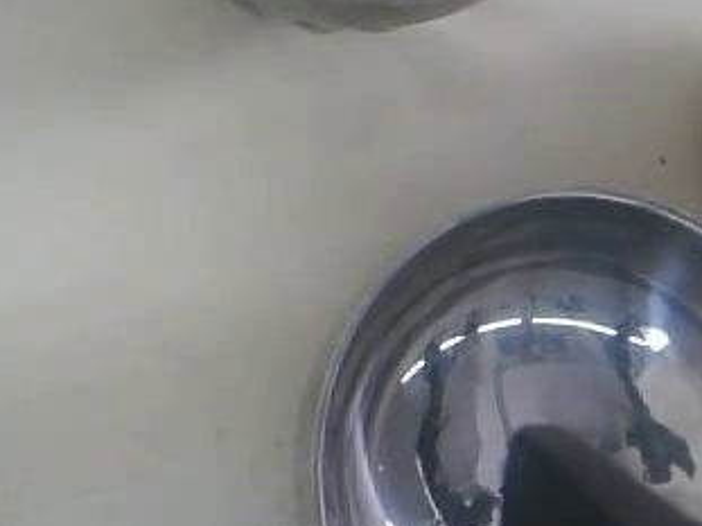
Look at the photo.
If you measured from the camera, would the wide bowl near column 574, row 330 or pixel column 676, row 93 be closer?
the wide bowl near column 574, row 330
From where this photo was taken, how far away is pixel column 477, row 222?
approx. 0.259 m
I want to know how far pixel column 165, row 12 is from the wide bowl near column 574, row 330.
approx. 0.152 m
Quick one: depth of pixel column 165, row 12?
approx. 0.332 m
